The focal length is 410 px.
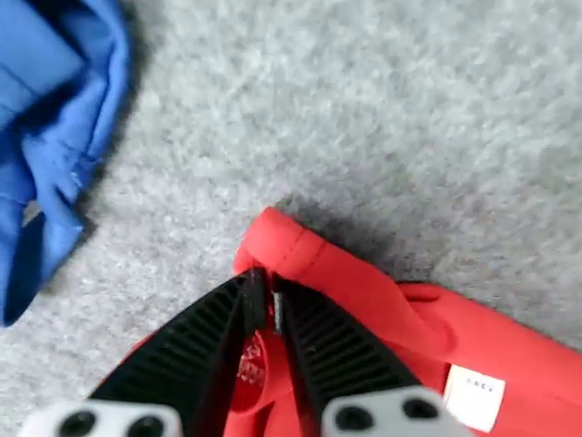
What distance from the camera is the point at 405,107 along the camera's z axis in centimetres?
9.7

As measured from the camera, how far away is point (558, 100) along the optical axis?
9.3cm

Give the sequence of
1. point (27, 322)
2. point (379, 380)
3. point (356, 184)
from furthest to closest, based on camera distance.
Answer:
point (27, 322), point (356, 184), point (379, 380)

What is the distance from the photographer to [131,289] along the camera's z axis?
0.139 meters

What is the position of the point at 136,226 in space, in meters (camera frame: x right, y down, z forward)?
(-0.043, 0.004, 0.125)

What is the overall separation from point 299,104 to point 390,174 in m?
0.030

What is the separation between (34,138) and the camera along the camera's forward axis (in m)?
0.101

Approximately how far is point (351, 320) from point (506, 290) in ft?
0.175

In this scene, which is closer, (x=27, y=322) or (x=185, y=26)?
(x=185, y=26)

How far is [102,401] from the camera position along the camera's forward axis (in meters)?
0.081

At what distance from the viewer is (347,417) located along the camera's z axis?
0.073 m

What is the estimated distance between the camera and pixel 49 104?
96 millimetres

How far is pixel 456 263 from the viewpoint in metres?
0.120

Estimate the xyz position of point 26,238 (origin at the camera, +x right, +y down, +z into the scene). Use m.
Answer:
(-0.075, 0.007, 0.123)

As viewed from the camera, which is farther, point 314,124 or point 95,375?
point 95,375

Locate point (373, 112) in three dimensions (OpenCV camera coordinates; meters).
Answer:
(0.022, -0.024, 0.098)

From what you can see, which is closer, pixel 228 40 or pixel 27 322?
pixel 228 40

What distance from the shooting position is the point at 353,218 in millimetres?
116

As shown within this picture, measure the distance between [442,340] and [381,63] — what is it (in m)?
0.078

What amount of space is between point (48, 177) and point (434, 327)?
0.113m

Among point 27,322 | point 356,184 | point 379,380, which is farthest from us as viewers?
point 27,322

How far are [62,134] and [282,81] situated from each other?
0.054m
